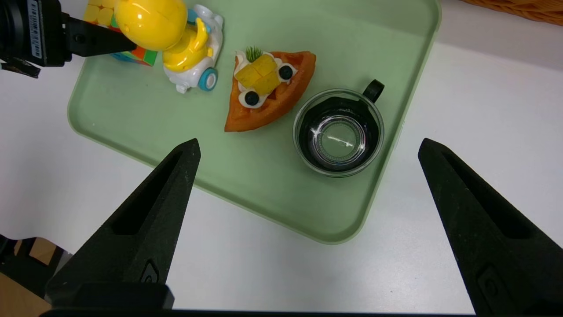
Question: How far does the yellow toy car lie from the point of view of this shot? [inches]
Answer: ~11.2 inches

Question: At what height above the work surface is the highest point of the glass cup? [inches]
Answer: ~2.0 inches

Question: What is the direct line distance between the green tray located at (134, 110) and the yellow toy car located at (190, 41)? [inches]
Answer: ~4.9 inches

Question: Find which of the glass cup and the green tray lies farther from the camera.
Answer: The green tray

